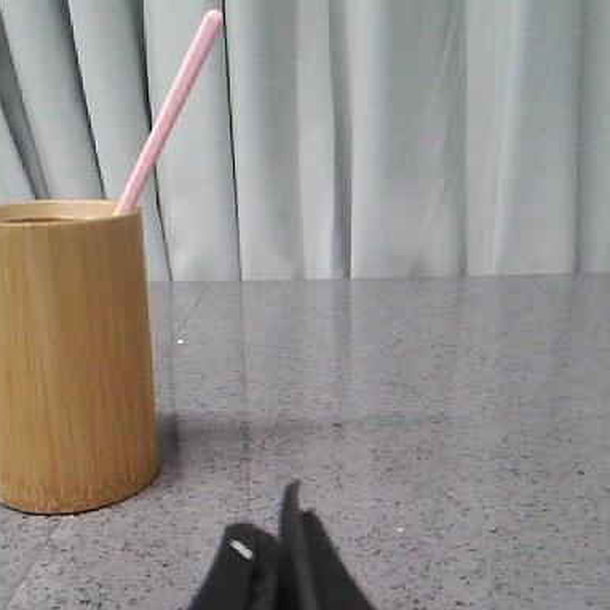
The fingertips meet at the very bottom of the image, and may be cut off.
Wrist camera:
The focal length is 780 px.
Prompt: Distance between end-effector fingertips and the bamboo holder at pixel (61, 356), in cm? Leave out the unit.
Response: 23

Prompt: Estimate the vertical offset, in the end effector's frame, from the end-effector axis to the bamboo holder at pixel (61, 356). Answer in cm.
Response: 4 down

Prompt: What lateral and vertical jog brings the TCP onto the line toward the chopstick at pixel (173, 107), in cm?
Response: 4 to the left, 6 up

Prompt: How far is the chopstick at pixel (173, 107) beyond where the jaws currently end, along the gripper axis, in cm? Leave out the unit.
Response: 26

